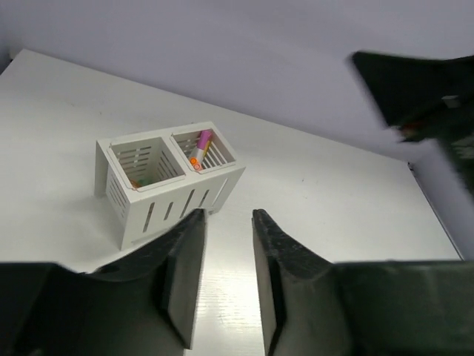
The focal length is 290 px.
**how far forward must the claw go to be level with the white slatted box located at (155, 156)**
0.235 metres

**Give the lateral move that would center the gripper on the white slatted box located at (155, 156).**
0.123 metres left

